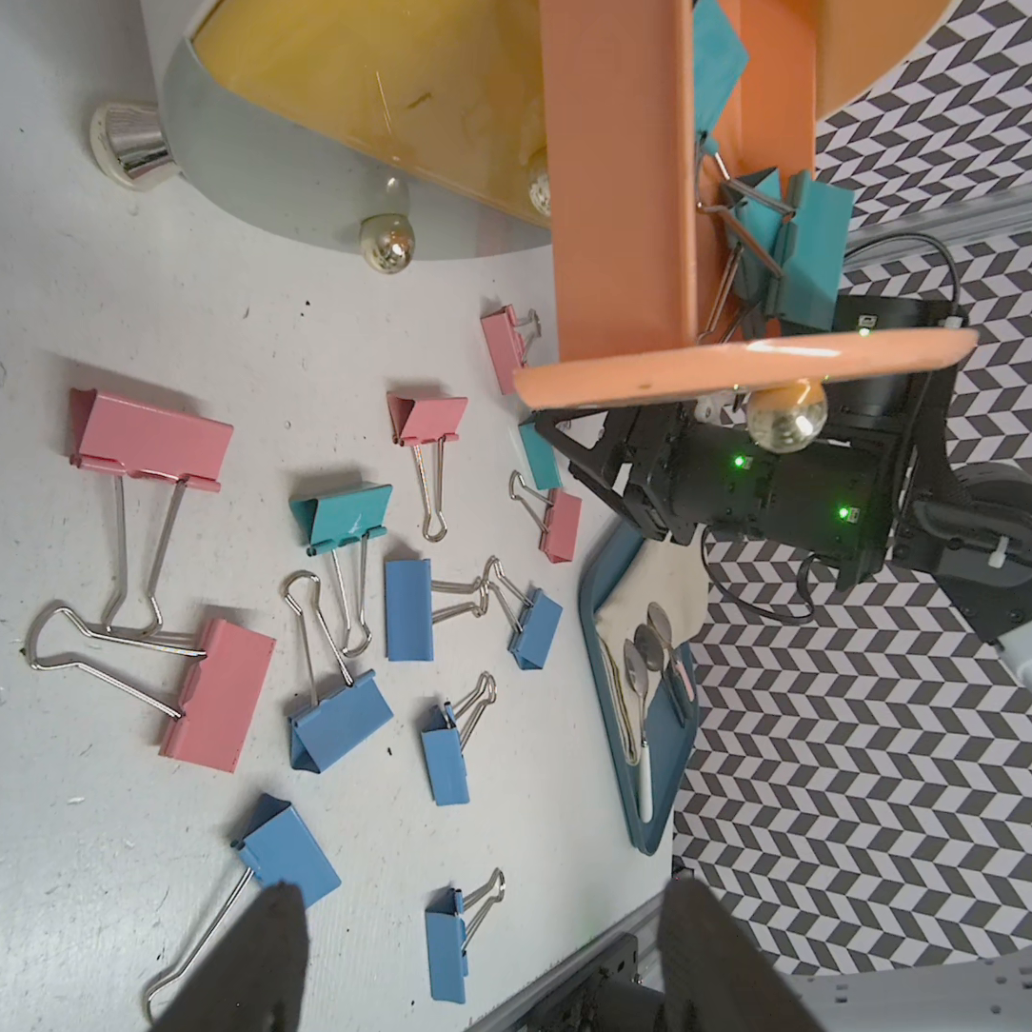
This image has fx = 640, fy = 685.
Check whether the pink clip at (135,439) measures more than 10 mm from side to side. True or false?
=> true
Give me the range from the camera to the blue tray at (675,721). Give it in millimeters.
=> 749 mm
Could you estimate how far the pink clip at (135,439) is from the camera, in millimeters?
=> 229 mm
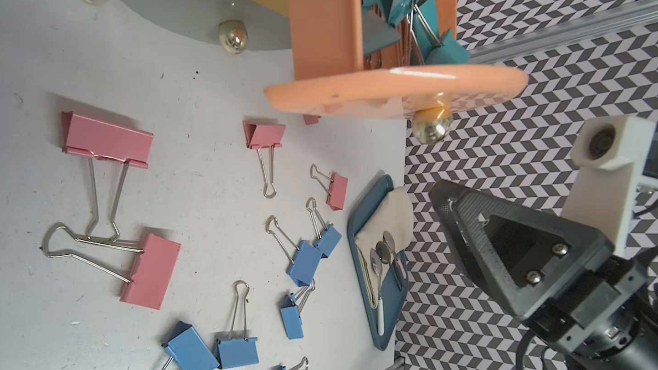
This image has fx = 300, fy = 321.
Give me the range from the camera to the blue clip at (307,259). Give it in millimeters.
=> 435 mm
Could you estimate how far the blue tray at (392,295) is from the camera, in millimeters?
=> 719 mm
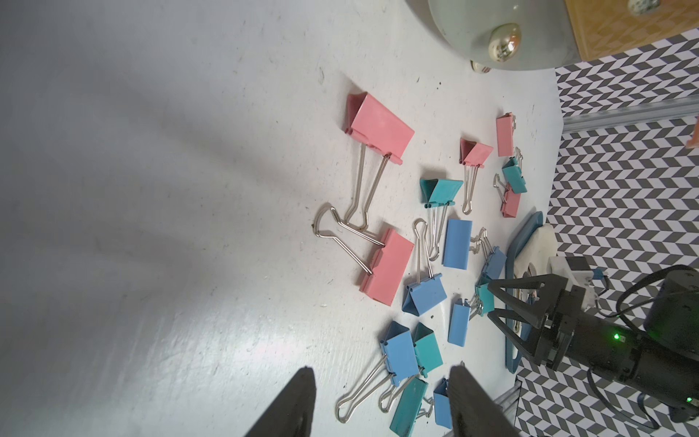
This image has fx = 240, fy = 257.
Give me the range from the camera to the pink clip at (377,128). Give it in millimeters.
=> 166 mm
